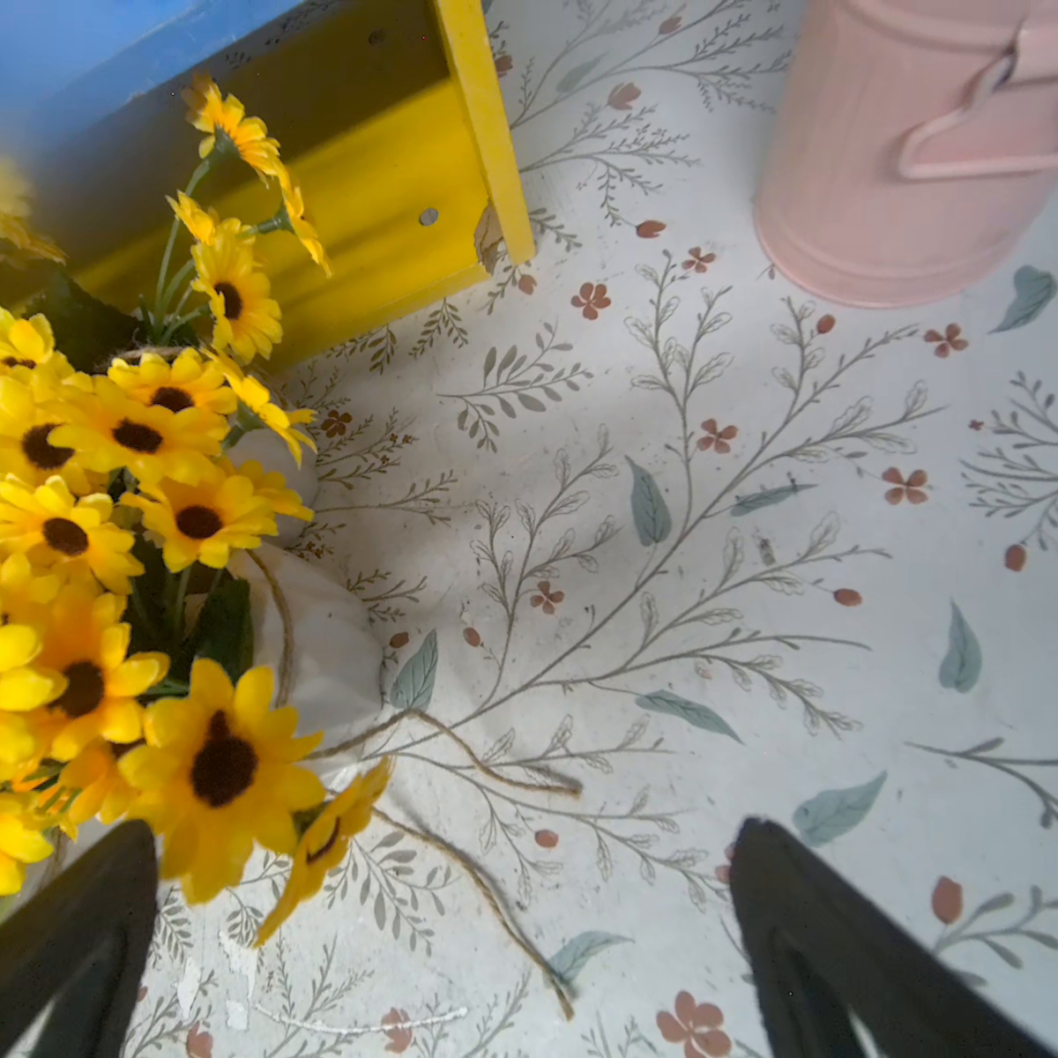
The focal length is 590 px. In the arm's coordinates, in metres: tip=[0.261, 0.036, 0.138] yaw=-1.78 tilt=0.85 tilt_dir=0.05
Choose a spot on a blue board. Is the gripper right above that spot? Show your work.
Blue board: pixel (12, 75)
Spot straight below the gripper: (562, 799)
Offset right in the image ≈ -0.137 m
Offset up in the image ≈ 0.196 m
Image right, in the arm's axes = (cos(yaw), sin(yaw)) = (cos(-1.78), sin(-1.78)) = (-0.208, -0.978)
Image up, in the arm's axes = (-sin(yaw), cos(yaw)) = (0.978, -0.208)
Move = offset right · image right + offset up · image up = -0.137 · (-0.208, -0.978) + 0.196 · (0.978, -0.208) = (0.220, 0.093) m
Goal = tip + move = (0.261, 0.036) + (0.220, 0.093) = (0.481, 0.129) m
Distance to move = √(0.220² + 0.093²) = 0.239 m
Lined up (within 0.02 m)? 0.239 ≥ 0.02, so no
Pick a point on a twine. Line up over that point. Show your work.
Twine: pixel (465, 861)
Spot straight below the gripper: (562, 799)
Offset right in the image ≈ -0.037 m
Offset up in the image ≈ -0.020 m
Image right, in the arm's axes = (cos(yaw), sin(yaw)) = (cos(-1.78), sin(-1.78)) = (-0.208, -0.978)
Image up, in the arm's axes = (-sin(yaw), cos(yaw)) = (0.978, -0.208)
Move = offset right · image right + offset up · image up = -0.037 · (-0.208, -0.978) + (-0.020) · (0.978, -0.208) = (-0.012, 0.040) m
Goal = tip + move = (0.261, 0.036) + (-0.012, 0.040) = (0.249, 0.076) m
Distance to move = √((-0.012)² + 0.040²) = 0.042 m
Already lined up (within 0.02 m)? 0.042 ≥ 0.02, so no
